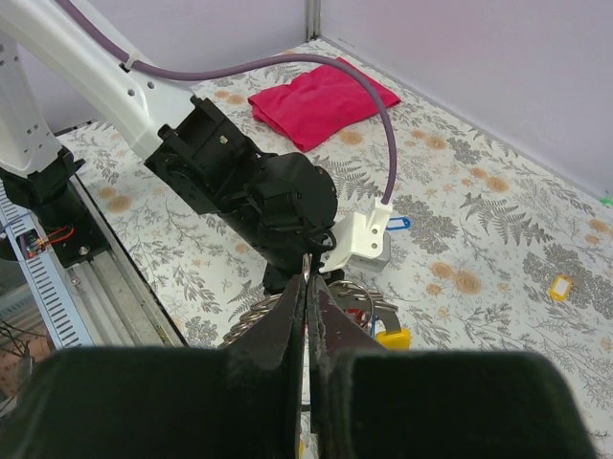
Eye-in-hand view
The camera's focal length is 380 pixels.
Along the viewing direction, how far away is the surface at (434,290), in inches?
The depth is 22in.

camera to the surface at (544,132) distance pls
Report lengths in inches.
Depth: 28in.

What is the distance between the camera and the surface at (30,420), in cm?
Somewhere near 3cm.

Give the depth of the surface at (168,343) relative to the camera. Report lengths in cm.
Depth: 49cm.

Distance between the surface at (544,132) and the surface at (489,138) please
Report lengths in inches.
My estimate is 4in.

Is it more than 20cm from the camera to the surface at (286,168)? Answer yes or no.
yes

